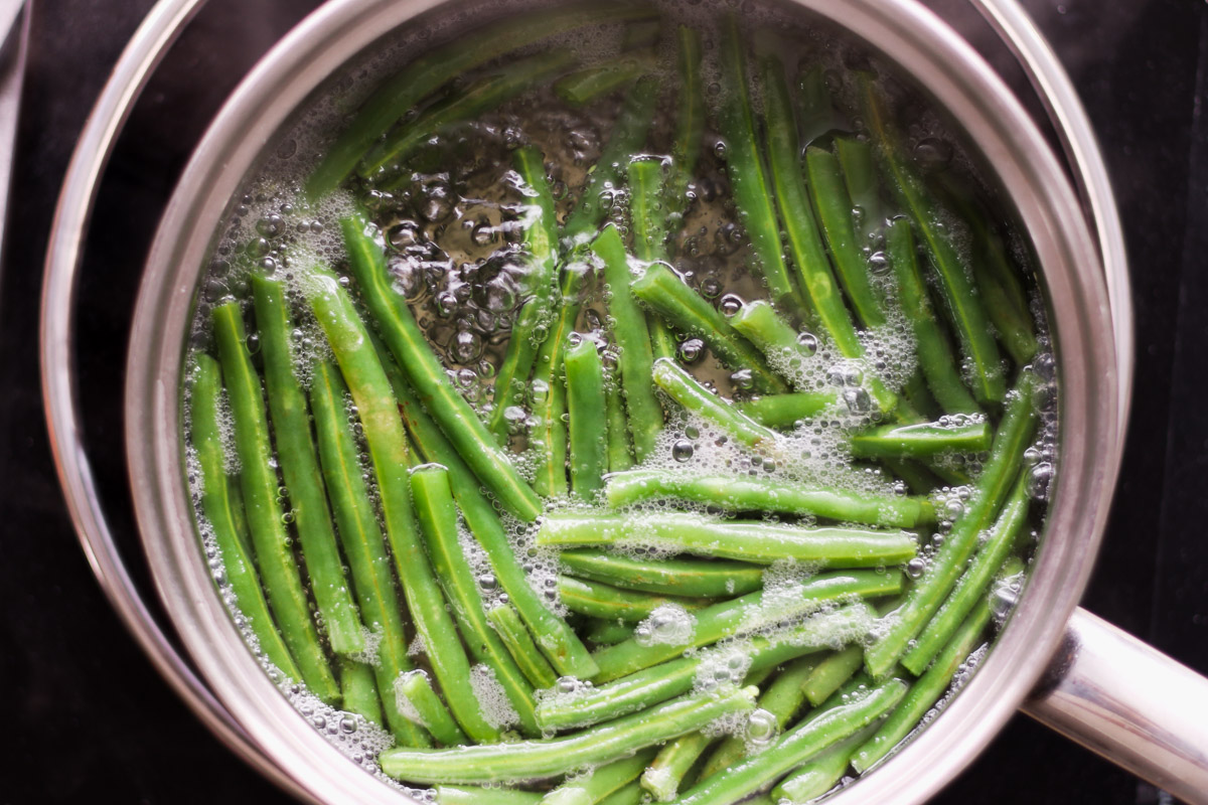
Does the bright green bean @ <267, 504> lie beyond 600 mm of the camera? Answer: no
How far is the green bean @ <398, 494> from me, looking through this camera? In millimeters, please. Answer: 254 mm
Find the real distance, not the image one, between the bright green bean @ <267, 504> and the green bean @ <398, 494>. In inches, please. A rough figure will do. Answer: 1 in
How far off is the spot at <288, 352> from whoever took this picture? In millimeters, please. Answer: 255 mm
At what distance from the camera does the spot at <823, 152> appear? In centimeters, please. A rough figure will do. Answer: 26 cm
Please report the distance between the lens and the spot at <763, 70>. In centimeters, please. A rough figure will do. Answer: 26 cm
